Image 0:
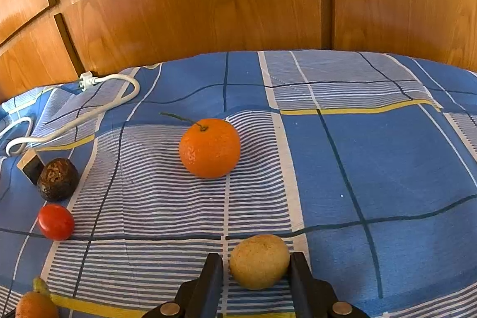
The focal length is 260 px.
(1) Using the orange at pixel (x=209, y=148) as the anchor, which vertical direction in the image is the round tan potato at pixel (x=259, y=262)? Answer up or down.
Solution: down
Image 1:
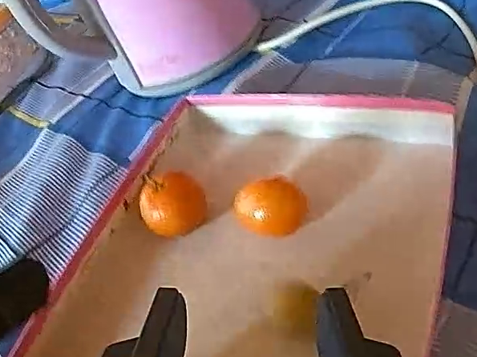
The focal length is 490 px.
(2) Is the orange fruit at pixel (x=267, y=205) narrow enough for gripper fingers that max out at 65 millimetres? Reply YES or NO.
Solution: YES
